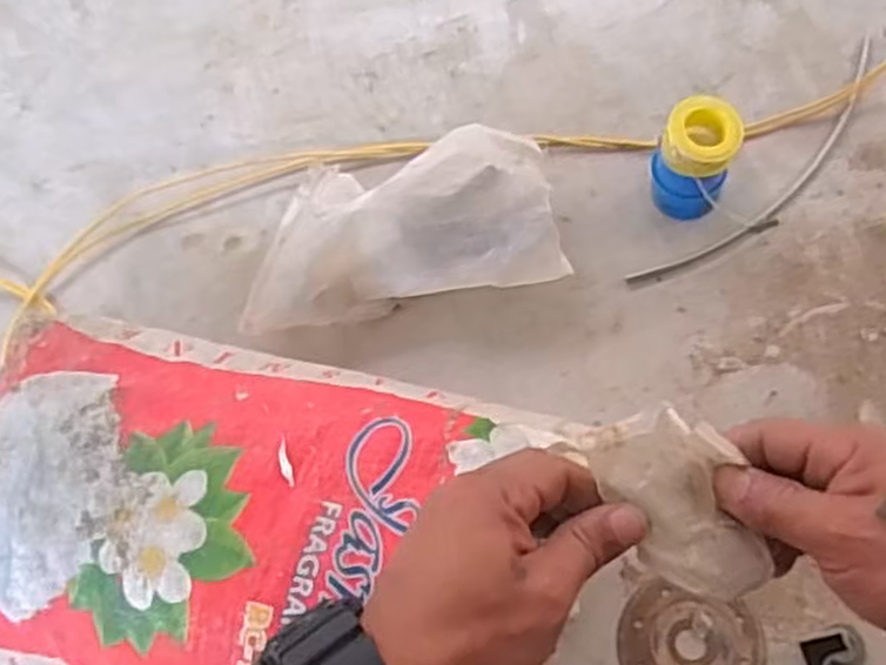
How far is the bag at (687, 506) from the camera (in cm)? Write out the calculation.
Edge pixels: (645, 411), (725, 600)
Physical span ≈ 8.6 cm
Span in the image = √((725 − 645)² + (600 − 411)²) = 205 px
Focal length ≈ 890 px
Distance = focal length × physical span ÷ span in the image = 890 × 8.6 ÷ 205 = 37.3 cm
